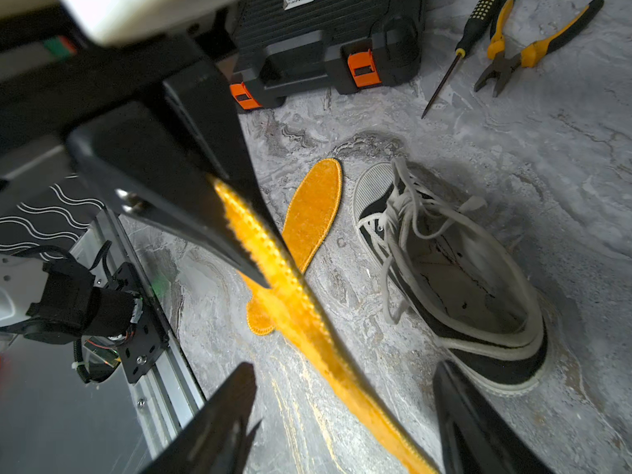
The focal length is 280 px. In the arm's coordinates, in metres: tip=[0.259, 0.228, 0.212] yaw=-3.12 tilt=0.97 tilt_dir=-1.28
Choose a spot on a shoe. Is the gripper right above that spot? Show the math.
Shoe: at (451, 268)
Where the gripper would land: (424, 371)
Error right in the picture: about 0.038 m
Error up in the picture: about 0.085 m
Picture right, in the arm's axes = (cos(yaw), sin(yaw)) = (cos(-3.12), sin(-3.12)) = (-1.000, -0.022)
Picture up, in the arm's axes = (-sin(yaw), cos(yaw)) = (0.022, -1.000)
Move = error right * picture right + error up * picture up = 0.038 * (-1.000, -0.022) + 0.085 * (0.022, -1.000) = (-0.036, -0.086) m
New position = tip + move = (0.259, 0.228) + (-0.036, -0.086) = (0.223, 0.142) m
Distance to move = sqrt((-0.036)^2 + (-0.086)^2) = 0.093 m
Lined up (within 0.02 m)? 0.093 >= 0.02, so no
